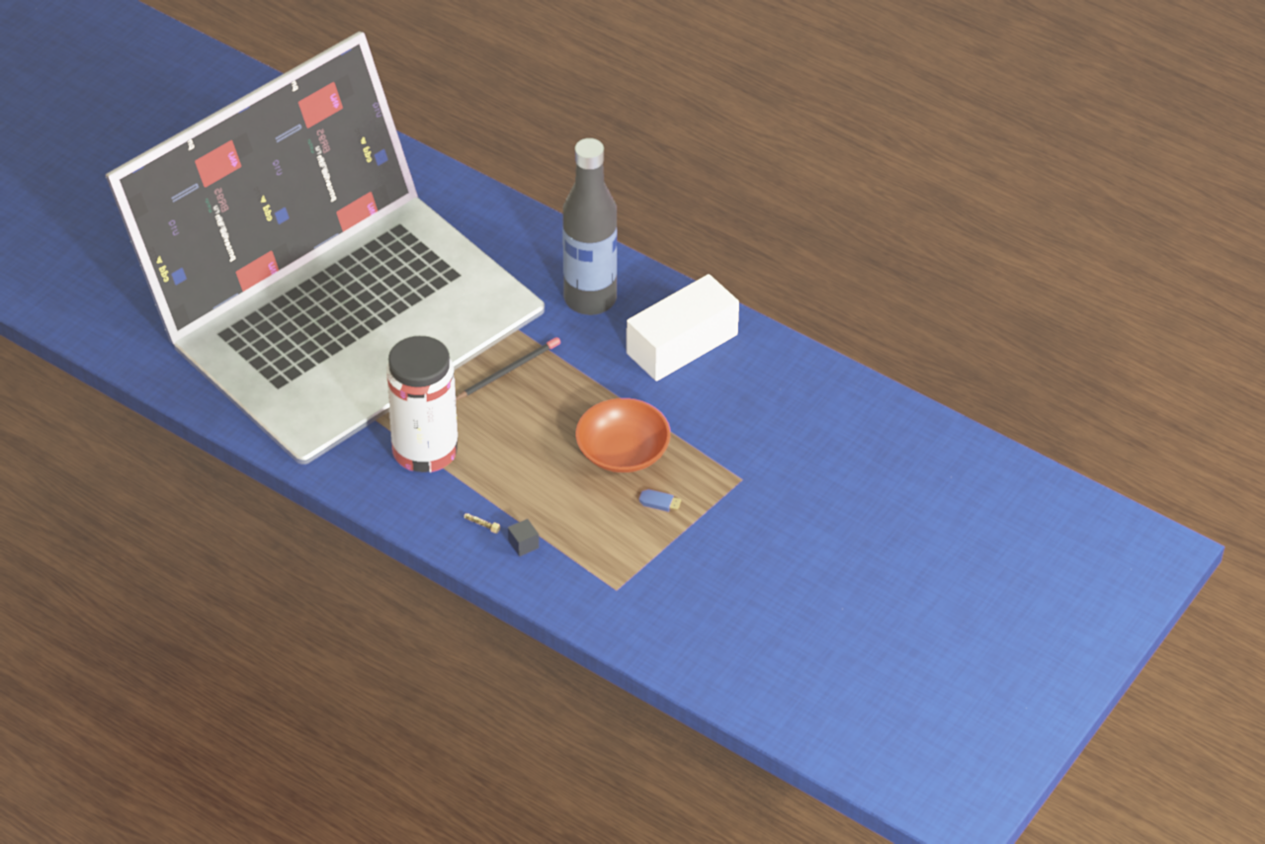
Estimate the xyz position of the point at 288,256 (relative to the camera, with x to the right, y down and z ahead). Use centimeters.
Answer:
(-39.1, -18.8, 349.9)

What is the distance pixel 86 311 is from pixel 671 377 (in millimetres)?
668

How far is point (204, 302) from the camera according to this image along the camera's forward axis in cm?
344.5

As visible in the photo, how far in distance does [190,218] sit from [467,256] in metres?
0.326

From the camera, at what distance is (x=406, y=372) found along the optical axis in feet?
10.556

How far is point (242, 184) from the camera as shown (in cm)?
343.5

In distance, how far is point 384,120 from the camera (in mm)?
3532

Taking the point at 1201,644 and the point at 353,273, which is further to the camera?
the point at 1201,644

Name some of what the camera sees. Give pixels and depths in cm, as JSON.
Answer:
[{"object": "jar", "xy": [422, 403], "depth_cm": 323.5}, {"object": "plug", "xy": [659, 500], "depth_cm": 329.2}]

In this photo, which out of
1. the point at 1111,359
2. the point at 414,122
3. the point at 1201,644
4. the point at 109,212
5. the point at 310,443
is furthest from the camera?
the point at 414,122

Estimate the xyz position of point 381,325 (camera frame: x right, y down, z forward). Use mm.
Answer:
(-281, -108, 3454)

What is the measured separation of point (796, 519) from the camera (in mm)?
3287

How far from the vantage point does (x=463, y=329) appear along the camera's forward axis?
345.0 cm

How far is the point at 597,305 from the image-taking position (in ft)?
11.395

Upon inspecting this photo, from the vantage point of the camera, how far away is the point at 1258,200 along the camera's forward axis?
4.472 m

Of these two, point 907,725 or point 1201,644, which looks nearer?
point 907,725

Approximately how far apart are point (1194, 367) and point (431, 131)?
46.06 inches

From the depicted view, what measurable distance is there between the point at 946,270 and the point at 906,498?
1.118 metres
